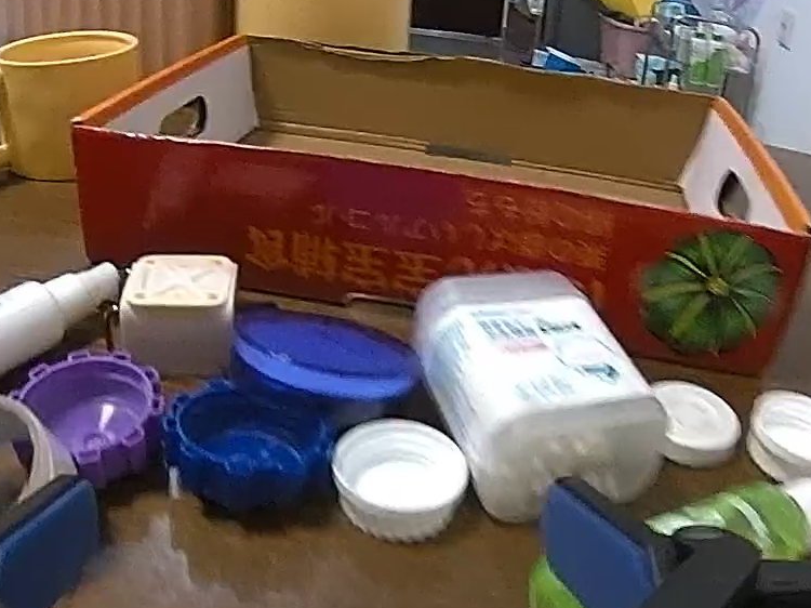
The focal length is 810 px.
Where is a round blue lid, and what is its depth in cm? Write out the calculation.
Pixel: (323, 358)
Edges: (233, 341), (418, 375)
Apparent size = √((418 - 233)² + (375 - 341)²) = 188 px
Actual size ≈ 6.6 cm
Depth = focal length · actual size / apparent size = 810 · 6.6 / 188 = 28.4 cm
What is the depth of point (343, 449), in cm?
25.2
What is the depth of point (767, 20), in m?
1.795
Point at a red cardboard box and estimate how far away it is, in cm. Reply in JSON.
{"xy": [348, 173], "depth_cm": 32.4}
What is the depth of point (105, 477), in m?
0.248
